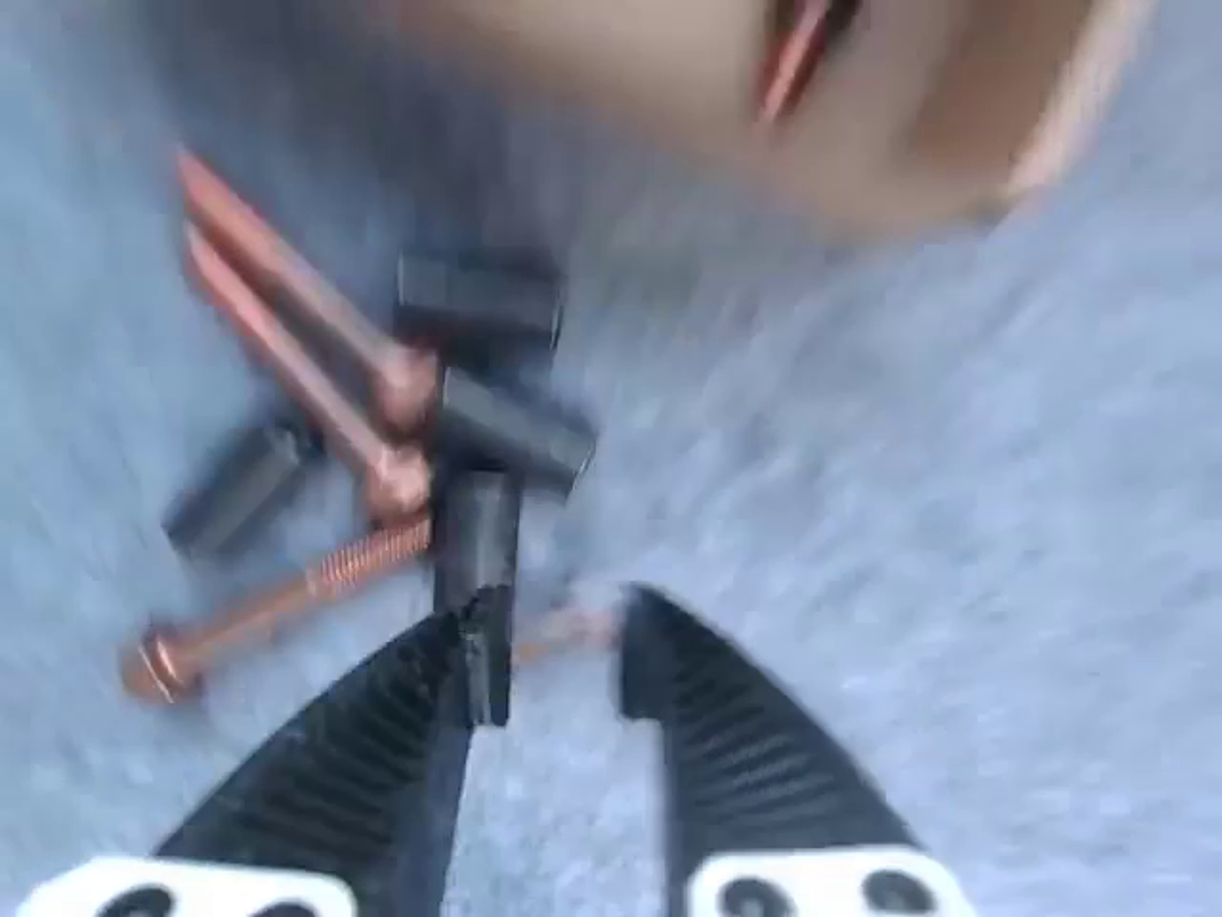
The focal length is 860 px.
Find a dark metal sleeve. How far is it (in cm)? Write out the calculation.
Location: (256, 472)
Opposite edges: (185, 554), (303, 419)
Size in the image = √((303 - 185)² + (554 - 419)²) = 179 px
Physical size ≈ 3.7 cm
Distance from the camera = focal length × physical size / size in the image = 860 × 3.7 / 179 = 17.8 cm
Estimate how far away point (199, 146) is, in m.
0.185
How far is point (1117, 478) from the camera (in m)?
0.190
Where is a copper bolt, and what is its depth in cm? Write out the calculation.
Location: (167, 663)
Opposite edges: (124, 684), (428, 532)
Size in the image = √((428 - 124)² + (684 - 532)²) = 340 px
Physical size ≈ 7.9 cm
Distance from the camera = focal length × physical size / size in the image = 860 × 7.9 / 340 = 20.0 cm
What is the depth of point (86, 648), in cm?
19.8
